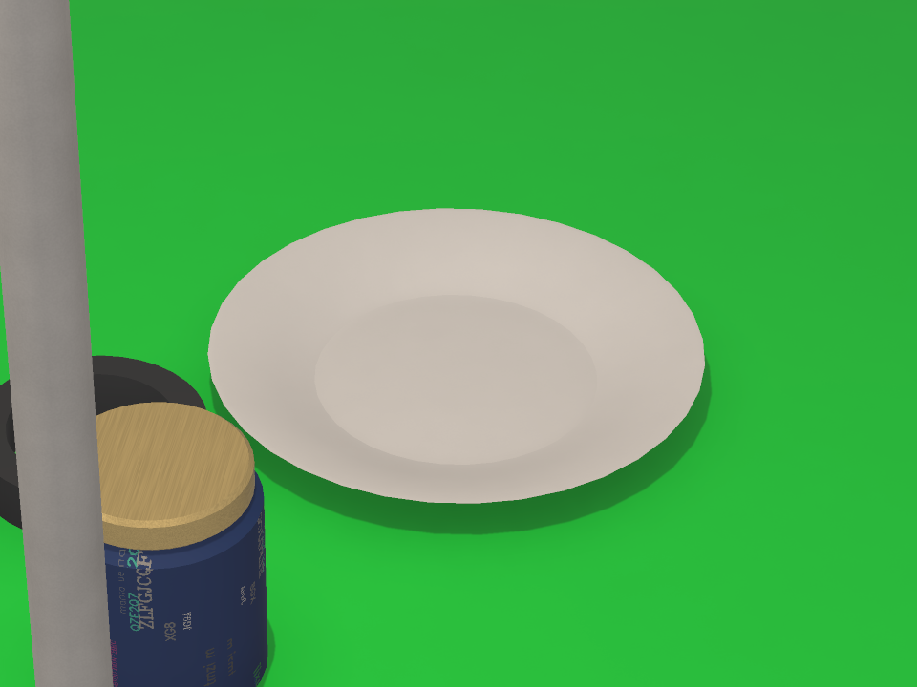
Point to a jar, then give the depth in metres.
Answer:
(181, 548), 1.224 metres

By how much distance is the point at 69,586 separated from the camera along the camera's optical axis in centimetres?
109.4

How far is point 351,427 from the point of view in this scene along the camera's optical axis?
1.436 metres

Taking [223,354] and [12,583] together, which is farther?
[223,354]

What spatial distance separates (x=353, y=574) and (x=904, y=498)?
0.827 ft

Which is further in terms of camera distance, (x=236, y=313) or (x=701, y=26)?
(x=701, y=26)

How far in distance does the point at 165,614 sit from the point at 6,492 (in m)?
0.167

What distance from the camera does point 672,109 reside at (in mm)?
1670

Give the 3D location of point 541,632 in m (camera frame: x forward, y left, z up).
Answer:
(1.332, -0.035, -0.123)

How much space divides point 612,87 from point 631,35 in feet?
0.183

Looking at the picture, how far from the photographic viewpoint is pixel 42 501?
42.20 inches

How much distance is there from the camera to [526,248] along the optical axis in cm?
153.6

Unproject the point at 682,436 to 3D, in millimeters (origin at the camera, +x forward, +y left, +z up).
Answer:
(1442, -103, -43)

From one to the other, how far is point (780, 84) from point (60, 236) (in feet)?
2.475

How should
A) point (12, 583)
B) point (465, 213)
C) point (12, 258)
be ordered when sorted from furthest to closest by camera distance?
1. point (465, 213)
2. point (12, 583)
3. point (12, 258)

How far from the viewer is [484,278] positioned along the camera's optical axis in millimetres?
1528

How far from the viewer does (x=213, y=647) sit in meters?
1.254

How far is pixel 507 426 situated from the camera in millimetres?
1439
